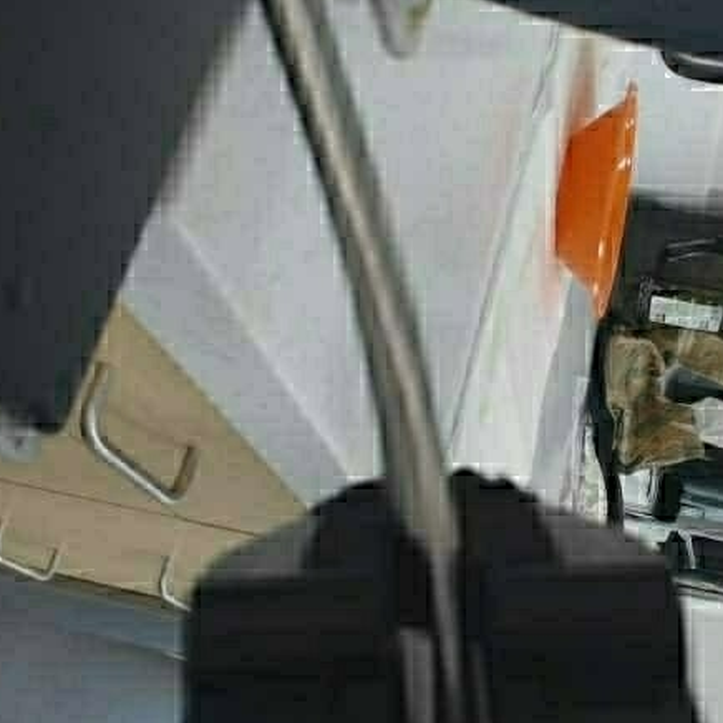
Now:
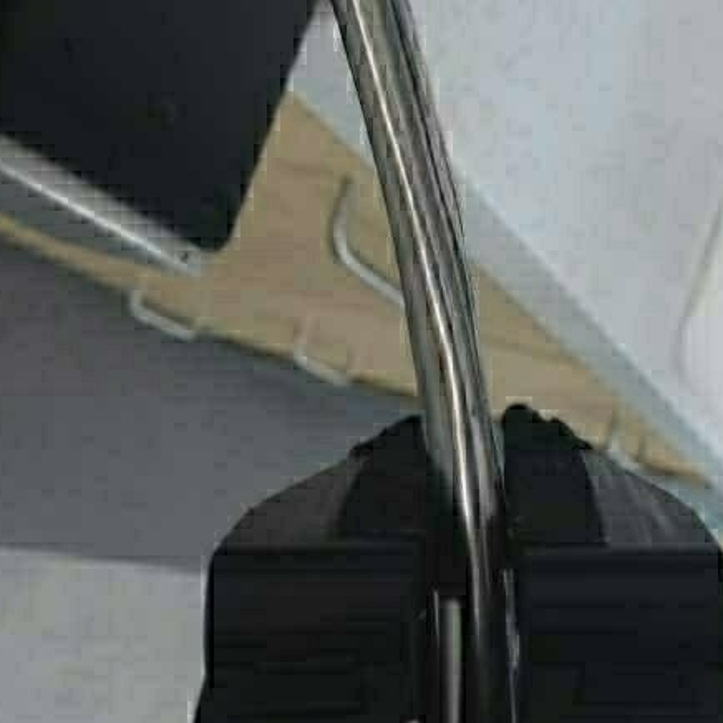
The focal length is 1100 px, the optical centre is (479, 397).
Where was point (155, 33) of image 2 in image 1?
[20, 216]
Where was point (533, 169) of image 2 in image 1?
[322, 357]
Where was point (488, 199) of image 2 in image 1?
[286, 386]
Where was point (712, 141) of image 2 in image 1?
[456, 333]
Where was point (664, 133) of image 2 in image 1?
[421, 325]
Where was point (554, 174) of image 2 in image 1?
[339, 362]
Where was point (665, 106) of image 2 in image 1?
[423, 300]
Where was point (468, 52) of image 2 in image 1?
[276, 244]
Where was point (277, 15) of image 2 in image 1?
[127, 203]
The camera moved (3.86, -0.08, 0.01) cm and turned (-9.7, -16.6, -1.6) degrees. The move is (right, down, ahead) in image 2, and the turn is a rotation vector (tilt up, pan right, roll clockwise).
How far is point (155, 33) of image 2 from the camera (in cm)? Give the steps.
In image 1: (20, 216)
Lens distortion: small
Corrected for the turn = (20, 216) rotated by (9.7, 16.6, 1.6) degrees = (359, 29)
Disparity in x = 359 - 155 = 204 px
Pixels from centre = 359 - 479 = -120 px
Depth = (focal length × move right - pixels from centre × move ahead) / disparity = (1100 × 3.86 - (-120) × 0.01) / 204 = (4246 - (-1.2)) / 204 = 4247.2 / 204 = 20.8 cm
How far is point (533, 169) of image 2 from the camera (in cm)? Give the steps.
In image 1: (322, 357)
Lens distortion: small
Corrected for the turn = (322, 357) rotated by (9.7, 16.6, 1.6) degrees = (648, 166)
Disparity in x = 648 - 533 = 115 px
Pixels from centre = 648 - 479 = 169 px
Depth = (focal length × move right - pixels from centre × move ahead) / disparity = (1100 × 3.86 - 169 × 0.01) / 115 = (4246 - 1.69) / 115 = 4244.31 / 115 = 36.9 cm
